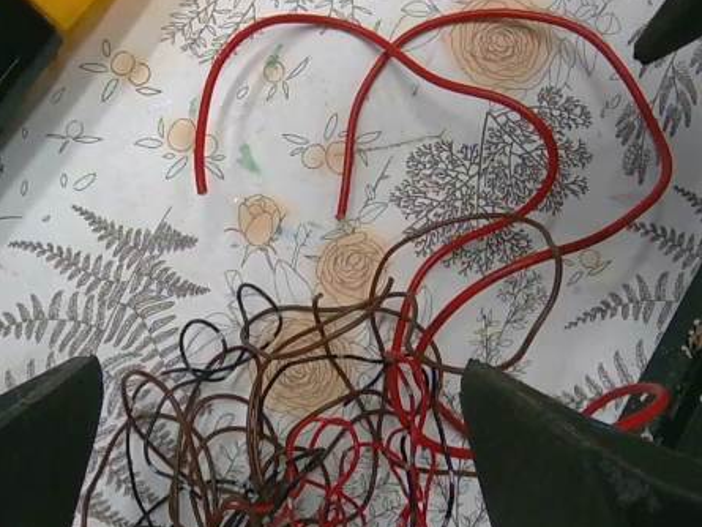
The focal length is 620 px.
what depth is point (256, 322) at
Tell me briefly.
9.0 inches, roughly.
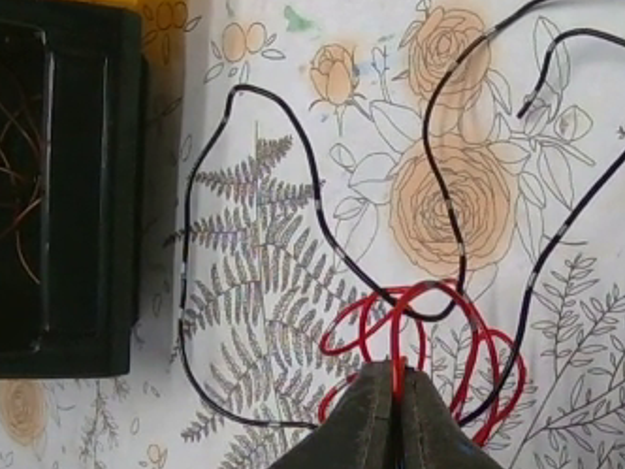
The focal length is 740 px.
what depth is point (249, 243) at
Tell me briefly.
10.0 inches, roughly.
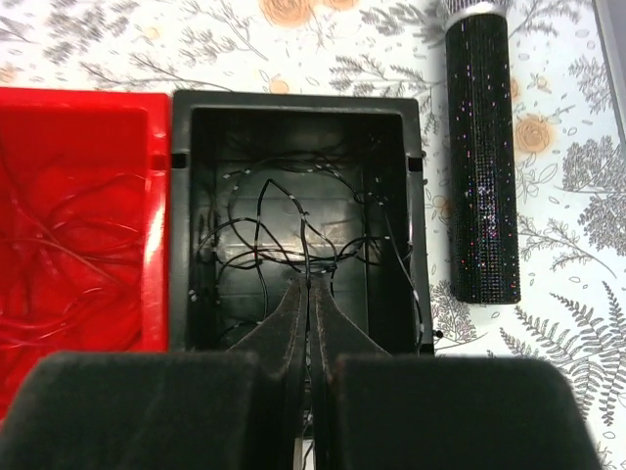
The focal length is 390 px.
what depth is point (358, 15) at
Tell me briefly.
11.0 inches, roughly.
